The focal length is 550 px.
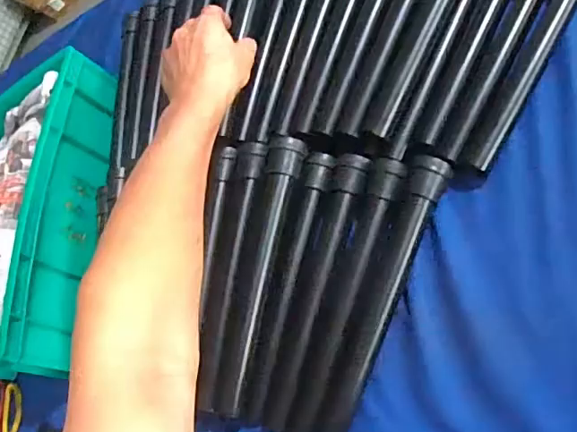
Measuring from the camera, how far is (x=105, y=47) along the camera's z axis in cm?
89.8

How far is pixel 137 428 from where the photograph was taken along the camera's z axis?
248 mm

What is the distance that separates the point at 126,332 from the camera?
0.288 m

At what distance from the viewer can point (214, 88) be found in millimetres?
447

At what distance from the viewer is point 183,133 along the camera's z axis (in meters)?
0.402

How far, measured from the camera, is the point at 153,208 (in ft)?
1.151

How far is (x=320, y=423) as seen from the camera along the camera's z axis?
1.378ft

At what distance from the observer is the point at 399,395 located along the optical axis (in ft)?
1.307
